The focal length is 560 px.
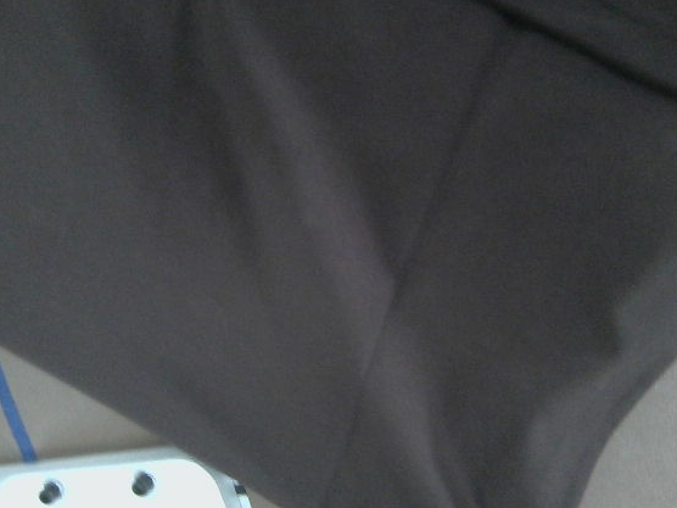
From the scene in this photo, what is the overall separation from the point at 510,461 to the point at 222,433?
143mm

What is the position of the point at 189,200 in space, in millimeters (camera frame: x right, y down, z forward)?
(-69, -25, 265)

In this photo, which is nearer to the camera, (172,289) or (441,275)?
(441,275)

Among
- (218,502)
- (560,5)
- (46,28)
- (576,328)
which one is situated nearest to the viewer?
(560,5)

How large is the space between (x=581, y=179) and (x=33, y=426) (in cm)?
31.1

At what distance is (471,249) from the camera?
0.798ft

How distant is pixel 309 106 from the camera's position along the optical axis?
24.5cm

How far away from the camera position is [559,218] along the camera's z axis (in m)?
0.233

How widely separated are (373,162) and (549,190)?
2.94 inches

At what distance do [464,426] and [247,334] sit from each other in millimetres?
112

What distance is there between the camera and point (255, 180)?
0.840ft

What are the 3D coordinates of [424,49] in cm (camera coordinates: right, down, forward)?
(3.5, -8.4, 23.1)

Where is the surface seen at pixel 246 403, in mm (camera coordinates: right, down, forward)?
(-46, 75, 282)

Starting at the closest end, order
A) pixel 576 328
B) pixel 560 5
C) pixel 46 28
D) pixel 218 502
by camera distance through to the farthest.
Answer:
pixel 560 5
pixel 576 328
pixel 46 28
pixel 218 502

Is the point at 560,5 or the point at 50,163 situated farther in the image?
the point at 50,163

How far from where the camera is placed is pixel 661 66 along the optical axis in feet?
0.701

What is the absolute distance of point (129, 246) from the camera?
27.7 centimetres

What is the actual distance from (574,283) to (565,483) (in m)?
0.097

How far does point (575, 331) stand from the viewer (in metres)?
0.241

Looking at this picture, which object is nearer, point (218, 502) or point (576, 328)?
point (576, 328)

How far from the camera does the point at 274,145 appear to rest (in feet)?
0.824

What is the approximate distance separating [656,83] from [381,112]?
10.8cm

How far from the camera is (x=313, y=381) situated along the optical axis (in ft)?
0.894
